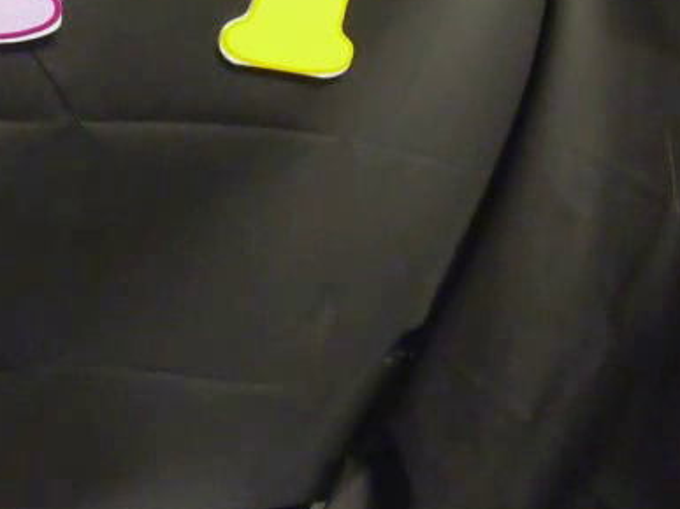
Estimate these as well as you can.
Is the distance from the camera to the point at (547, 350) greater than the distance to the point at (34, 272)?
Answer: Yes.
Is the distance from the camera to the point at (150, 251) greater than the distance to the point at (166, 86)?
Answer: Yes.
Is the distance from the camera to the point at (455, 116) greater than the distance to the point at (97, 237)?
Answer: Yes.
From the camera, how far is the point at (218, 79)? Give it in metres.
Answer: 0.515
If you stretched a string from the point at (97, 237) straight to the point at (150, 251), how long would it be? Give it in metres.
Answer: 0.060
